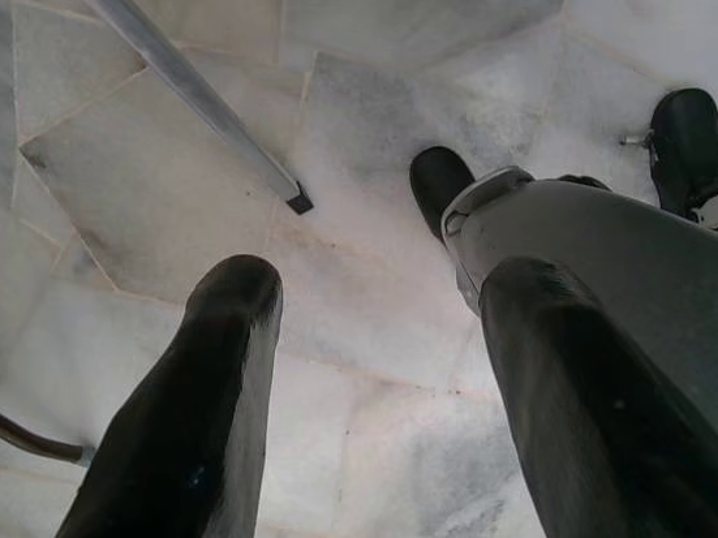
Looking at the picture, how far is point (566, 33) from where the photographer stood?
0.550 meters

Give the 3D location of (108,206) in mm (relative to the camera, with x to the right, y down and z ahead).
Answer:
(-293, -73, 601)

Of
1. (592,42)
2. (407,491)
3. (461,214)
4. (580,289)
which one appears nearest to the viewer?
(580,289)

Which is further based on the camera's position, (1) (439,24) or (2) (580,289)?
(1) (439,24)

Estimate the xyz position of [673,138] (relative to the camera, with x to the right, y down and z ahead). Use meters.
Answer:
(0.335, -0.139, 0.565)

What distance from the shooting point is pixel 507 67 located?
55.9 centimetres

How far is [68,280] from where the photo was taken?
2.038ft

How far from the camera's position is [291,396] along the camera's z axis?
25.34 inches

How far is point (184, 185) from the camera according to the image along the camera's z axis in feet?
1.948

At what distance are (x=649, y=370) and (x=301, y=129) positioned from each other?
545mm

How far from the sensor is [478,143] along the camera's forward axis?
22.71 inches

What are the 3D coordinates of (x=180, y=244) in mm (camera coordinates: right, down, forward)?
(-210, -29, 609)

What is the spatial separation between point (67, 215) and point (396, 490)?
525 mm

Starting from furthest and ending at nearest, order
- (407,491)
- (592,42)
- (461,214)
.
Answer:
(407,491) > (592,42) > (461,214)

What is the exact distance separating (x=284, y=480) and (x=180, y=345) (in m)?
0.656

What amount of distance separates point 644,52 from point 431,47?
0.222 meters

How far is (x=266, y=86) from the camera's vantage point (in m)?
0.570

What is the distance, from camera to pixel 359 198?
592 mm

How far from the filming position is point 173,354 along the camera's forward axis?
0.068 meters

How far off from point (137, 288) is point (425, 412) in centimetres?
37.8

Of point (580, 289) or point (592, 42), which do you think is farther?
point (592, 42)

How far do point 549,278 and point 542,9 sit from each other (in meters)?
0.556

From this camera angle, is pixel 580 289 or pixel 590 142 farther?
pixel 590 142
